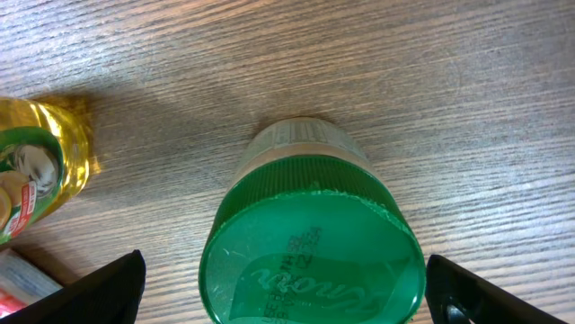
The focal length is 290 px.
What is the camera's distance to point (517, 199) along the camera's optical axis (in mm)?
164

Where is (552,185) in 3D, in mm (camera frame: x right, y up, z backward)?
(149, -14, -160)

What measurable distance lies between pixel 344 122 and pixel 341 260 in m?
0.086

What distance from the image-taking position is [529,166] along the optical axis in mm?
157

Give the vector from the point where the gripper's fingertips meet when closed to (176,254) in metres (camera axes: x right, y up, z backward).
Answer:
(-0.068, -0.024, -0.088)

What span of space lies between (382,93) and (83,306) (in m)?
0.140

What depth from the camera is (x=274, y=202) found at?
0.252ft

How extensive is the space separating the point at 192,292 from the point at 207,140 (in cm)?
10.8

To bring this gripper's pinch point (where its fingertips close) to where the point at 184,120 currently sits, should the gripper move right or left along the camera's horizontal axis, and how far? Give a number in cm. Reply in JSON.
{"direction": "left", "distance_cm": 5.2}

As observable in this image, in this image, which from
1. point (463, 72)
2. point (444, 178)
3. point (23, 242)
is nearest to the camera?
point (463, 72)

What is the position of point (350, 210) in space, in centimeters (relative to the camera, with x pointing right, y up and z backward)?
(1.7, -1.3, -7.7)

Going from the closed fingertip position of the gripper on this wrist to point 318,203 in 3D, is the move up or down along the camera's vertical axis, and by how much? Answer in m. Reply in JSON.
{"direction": "up", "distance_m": 0.024}

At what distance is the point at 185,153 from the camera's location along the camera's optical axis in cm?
15.9

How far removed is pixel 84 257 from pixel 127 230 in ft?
0.127

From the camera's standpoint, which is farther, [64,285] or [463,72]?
[64,285]

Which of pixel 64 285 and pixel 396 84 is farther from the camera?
pixel 64 285

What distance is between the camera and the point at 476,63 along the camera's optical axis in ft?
0.454

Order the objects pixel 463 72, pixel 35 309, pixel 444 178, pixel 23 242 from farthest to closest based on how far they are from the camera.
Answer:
pixel 23 242 → pixel 444 178 → pixel 463 72 → pixel 35 309

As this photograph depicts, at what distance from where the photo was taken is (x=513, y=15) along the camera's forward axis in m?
0.131

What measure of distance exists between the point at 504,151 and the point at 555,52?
0.050m

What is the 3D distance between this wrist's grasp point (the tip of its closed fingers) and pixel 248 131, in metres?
0.080

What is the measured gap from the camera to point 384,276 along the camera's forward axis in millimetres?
80

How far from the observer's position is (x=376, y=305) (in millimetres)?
82

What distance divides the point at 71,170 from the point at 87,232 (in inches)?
2.14

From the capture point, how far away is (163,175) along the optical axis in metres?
0.164

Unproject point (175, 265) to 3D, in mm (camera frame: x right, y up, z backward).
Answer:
(-70, -66, -186)

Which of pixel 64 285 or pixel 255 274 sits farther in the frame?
pixel 64 285
